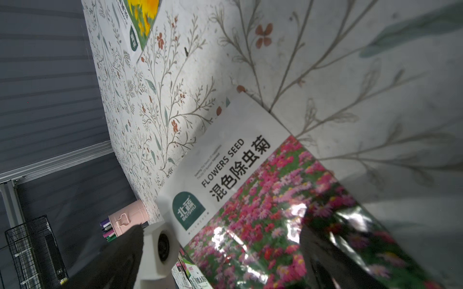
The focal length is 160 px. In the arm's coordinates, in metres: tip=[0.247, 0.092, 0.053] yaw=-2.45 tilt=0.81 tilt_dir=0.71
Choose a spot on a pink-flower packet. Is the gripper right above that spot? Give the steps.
Pink-flower packet: at (263, 200)
Where the gripper would land: (256, 205)
Gap right in the picture ~ 0.003 m
Gap up in the picture ~ 0.003 m
Picture right, in the arm's axes = (cos(yaw), sin(yaw)) = (cos(-2.45), sin(-2.45)) = (-0.770, -0.638)
Picture up, in the arm's axes = (-sin(yaw), cos(yaw)) = (0.638, -0.770)
Move = gap right * picture right + gap up * picture up = 0.003 * (-0.770, -0.638) + 0.003 * (0.638, -0.770) = (0.000, -0.004) m
Goal = tip + move = (0.247, 0.092) + (0.000, -0.004) = (0.247, 0.088) m
Length of the move = sqrt(0.000**2 + (-0.004)**2) = 0.004 m
Lined up (within 0.02 m)? 0.004 < 0.02, so yes
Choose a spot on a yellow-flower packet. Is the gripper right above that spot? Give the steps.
Yellow-flower packet: at (140, 19)
Where the gripper would land: (256, 205)
Gap right in the picture ~ -0.189 m
Gap up in the picture ~ 0.119 m
Picture right, in the arm's axes = (cos(yaw), sin(yaw)) = (cos(-2.45), sin(-2.45)) = (-0.770, -0.638)
Picture up, in the arm's axes = (-sin(yaw), cos(yaw)) = (0.638, -0.770)
Move = gap right * picture right + gap up * picture up = -0.189 * (-0.770, -0.638) + 0.119 * (0.638, -0.770) = (0.221, 0.029) m
Goal = tip + move = (0.247, 0.092) + (0.221, 0.029) = (0.468, 0.121) m
Length of the move = sqrt(0.221**2 + 0.029**2) = 0.223 m
Lined up (within 0.02 m)? 0.223 >= 0.02, so no
